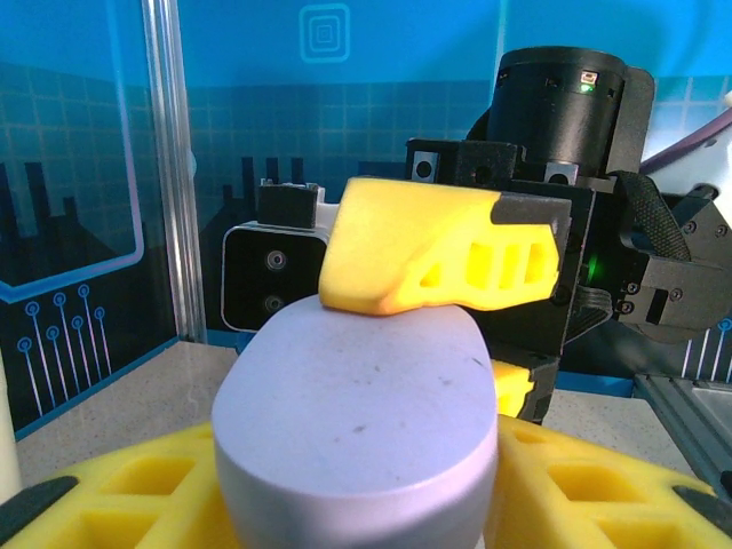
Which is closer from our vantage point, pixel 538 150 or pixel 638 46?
pixel 538 150

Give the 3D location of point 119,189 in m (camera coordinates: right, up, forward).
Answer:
(-0.361, 0.124, 0.647)

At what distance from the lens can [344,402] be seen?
0.058 m

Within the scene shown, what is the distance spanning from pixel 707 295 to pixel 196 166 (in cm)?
71.9

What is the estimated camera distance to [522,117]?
0.642 ft

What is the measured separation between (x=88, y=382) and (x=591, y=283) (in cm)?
65.6

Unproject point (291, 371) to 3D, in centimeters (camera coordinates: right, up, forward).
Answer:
(-1.1, -1.4, 6.4)

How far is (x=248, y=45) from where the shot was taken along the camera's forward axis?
0.666m

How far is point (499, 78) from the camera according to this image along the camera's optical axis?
0.209 meters

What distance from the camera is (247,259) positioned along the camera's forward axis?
169 mm

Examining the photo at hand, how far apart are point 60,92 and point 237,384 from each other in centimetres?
65.2

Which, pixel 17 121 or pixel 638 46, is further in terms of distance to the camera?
pixel 638 46

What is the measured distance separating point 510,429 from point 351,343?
0.032 m

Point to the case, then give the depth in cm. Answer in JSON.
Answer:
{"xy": [360, 399], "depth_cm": 5.9}

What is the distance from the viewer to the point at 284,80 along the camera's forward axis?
668 millimetres

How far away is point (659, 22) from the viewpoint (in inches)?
21.13

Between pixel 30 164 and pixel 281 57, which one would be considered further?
pixel 281 57

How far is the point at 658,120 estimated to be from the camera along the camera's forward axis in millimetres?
563
